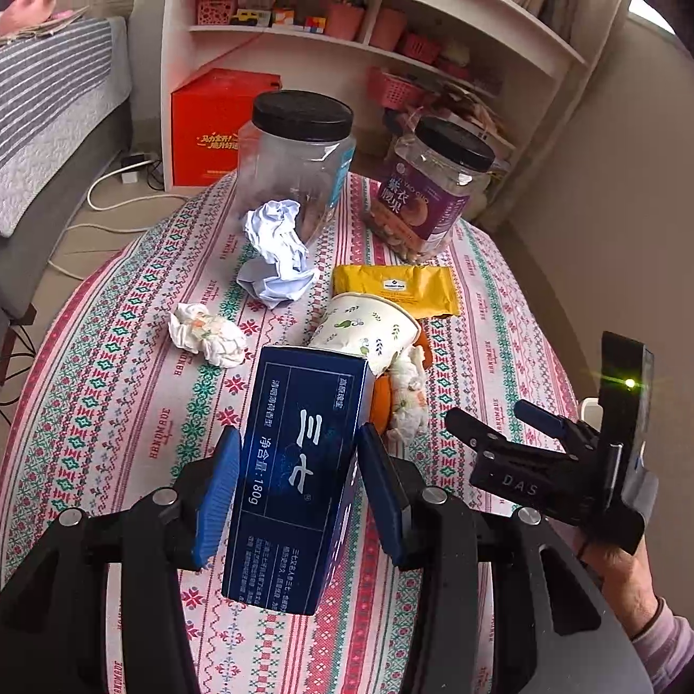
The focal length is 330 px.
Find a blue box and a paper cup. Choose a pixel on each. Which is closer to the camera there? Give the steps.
Blue box: at (310, 401), depth: about 11.8 cm
Paper cup: at (370, 326), depth: about 25.4 cm
Comparison: 11.8 < 25.4
Answer: blue box
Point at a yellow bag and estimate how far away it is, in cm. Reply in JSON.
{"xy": [423, 290], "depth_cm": 32.2}
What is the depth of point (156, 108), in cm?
78.8
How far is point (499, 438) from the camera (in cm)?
16.8
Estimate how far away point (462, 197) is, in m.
0.292
